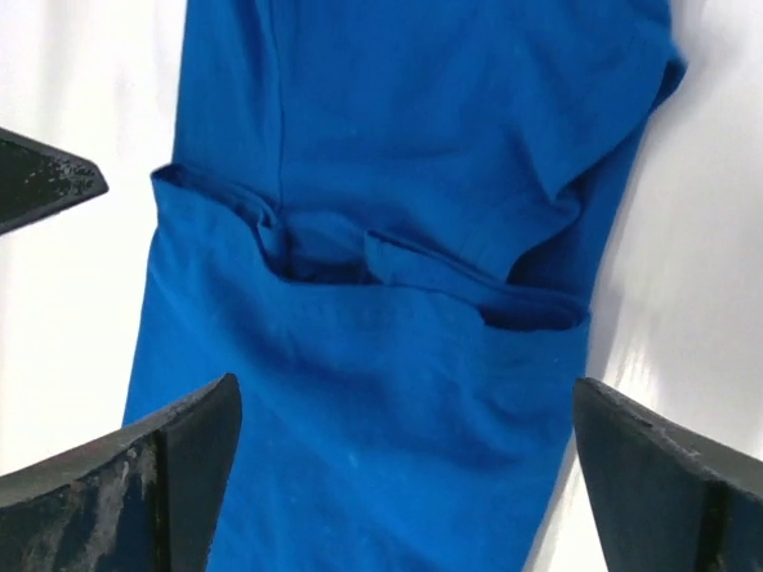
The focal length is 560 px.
forward gap from the fingertips along the approach axis to the blue cloth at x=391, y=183 (centimeters): 10.8
the blue cloth left/right from fingers (centimeters; positive means right): -0.8
